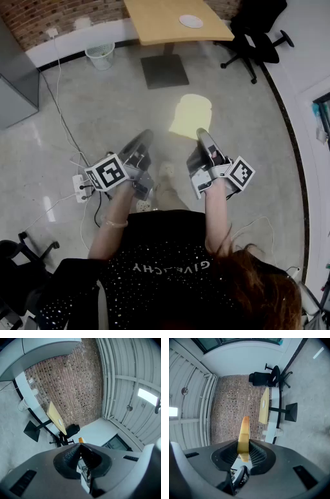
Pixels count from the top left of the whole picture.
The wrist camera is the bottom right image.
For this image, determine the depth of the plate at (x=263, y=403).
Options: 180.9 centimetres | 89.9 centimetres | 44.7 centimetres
89.9 centimetres
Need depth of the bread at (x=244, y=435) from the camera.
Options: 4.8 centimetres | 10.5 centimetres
10.5 centimetres
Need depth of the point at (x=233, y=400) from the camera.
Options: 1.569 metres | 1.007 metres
1.569 metres
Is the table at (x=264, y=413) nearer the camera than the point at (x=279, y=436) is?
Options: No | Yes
Yes
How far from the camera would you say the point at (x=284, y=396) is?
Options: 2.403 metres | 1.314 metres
1.314 metres
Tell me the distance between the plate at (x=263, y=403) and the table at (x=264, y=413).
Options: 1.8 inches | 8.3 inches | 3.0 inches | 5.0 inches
8.3 inches
